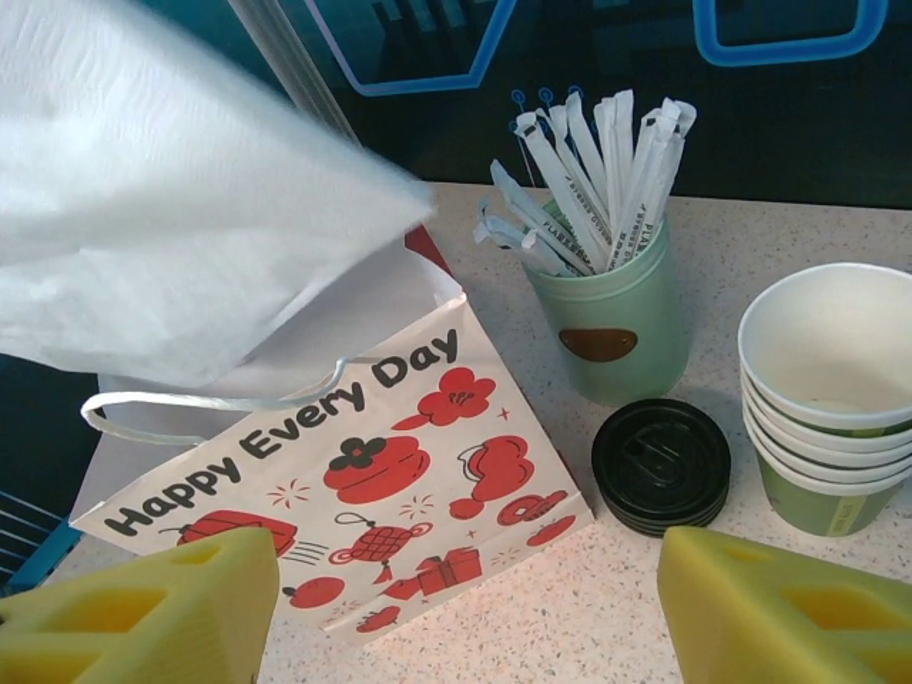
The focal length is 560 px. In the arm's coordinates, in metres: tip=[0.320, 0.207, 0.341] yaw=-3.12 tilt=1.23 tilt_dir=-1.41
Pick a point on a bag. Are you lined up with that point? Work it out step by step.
Bag: pixel (371, 485)
Going straight down, the gripper lands: below the picture
Gap right in the picture ~ -0.115 m
Gap up in the picture ~ 0.115 m
Picture right, in the arm's axes = (cos(yaw), sin(yaw)) = (cos(-3.12), sin(-3.12)) = (-1.000, -0.022)
Picture up, in the arm's axes = (-sin(yaw), cos(yaw)) = (0.022, -1.000)
Move = gap right * picture right + gap up * picture up = -0.115 * (-1.000, -0.022) + 0.115 * (0.022, -1.000) = (0.118, -0.112) m
New position = tip + move = (0.320, 0.207) + (0.118, -0.112) = (0.438, 0.095) m
Distance to move = sqrt(0.118**2 + (-0.112)**2) = 0.163 m
Lined up (within 0.02 m)? 0.163 >= 0.02, so no
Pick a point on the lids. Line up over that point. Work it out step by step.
Lids: pixel (663, 462)
Going straight down, the gripper lands: below the picture
Gap right in the picture ~ 0.038 m
Gap up in the picture ~ 0.169 m
Picture right, in the arm's axes = (cos(yaw), sin(yaw)) = (cos(-3.12), sin(-3.12)) = (-1.000, -0.022)
Picture up, in the arm's axes = (-sin(yaw), cos(yaw)) = (0.022, -1.000)
Move = gap right * picture right + gap up * picture up = 0.038 * (-1.000, -0.022) + 0.169 * (0.022, -1.000) = (-0.034, -0.170) m
New position = tip + move = (0.320, 0.207) + (-0.034, -0.170) = (0.286, 0.037) m
Distance to move = sqrt((-0.034)**2 + (-0.170)**2) = 0.173 m
Lined up to begin with (within 0.02 m)? 0.173 >= 0.02, so no
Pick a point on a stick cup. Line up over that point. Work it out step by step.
Stick cup: pixel (606, 321)
Going straight down, the gripper lands: below the picture
Gap right in the picture ~ 0.025 m
Gap up in the picture ~ 0.245 m
Picture right, in the arm's axes = (cos(yaw), sin(yaw)) = (cos(-3.12), sin(-3.12)) = (-1.000, -0.022)
Picture up, in the arm's axes = (-sin(yaw), cos(yaw)) = (0.022, -1.000)
Move = gap right * picture right + gap up * picture up = 0.025 * (-1.000, -0.022) + 0.245 * (0.022, -1.000) = (-0.020, -0.246) m
New position = tip + move = (0.320, 0.207) + (-0.020, -0.246) = (0.300, -0.039) m
Distance to move = sqrt((-0.020)**2 + (-0.246)**2) = 0.247 m
Lined up to begin with (within 0.02 m)? 0.247 >= 0.02, so no
